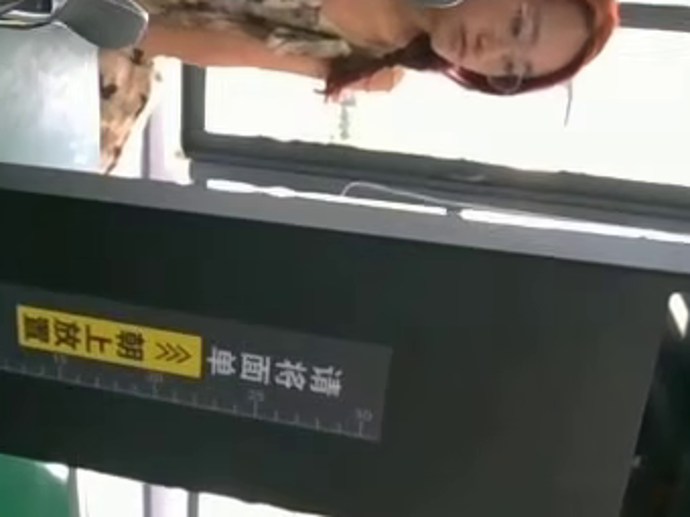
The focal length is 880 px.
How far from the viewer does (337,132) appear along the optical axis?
3.440 meters

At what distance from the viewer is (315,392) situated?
41.4 cm

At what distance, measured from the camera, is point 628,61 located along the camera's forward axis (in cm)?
311.0

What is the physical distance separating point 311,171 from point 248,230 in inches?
122.86

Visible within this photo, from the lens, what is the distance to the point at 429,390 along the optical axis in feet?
1.331

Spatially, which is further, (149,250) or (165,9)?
(165,9)

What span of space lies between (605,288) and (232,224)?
16.0cm

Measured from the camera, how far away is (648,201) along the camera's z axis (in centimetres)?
320.6

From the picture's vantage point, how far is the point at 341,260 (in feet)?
1.280

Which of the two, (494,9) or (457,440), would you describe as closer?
(457,440)

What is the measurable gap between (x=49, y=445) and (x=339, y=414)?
6.12 inches

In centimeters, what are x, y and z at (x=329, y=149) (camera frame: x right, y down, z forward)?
(-6.9, -42.8, 344.1)

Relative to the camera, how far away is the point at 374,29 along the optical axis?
1300mm

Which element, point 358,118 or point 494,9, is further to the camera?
point 358,118

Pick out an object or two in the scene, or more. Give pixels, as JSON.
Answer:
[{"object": "person", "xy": [360, 5]}]

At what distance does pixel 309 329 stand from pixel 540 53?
1.014 m

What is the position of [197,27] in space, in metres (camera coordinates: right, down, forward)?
(-0.226, -0.352, 1.315)

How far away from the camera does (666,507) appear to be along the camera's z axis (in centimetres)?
41.5
